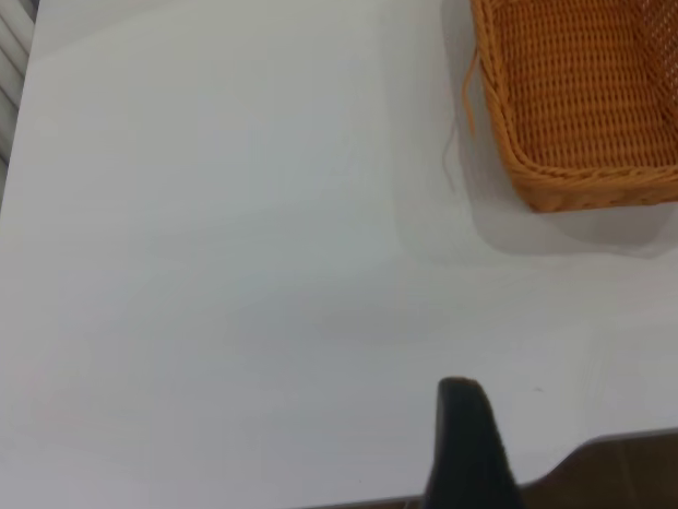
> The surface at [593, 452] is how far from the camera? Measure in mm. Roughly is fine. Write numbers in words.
Four hundred sixty-three millimetres.
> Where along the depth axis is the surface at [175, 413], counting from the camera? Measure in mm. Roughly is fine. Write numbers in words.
Four hundred ninety-six millimetres.
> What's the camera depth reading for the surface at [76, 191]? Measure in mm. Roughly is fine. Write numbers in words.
Five hundred eighty-five millimetres.
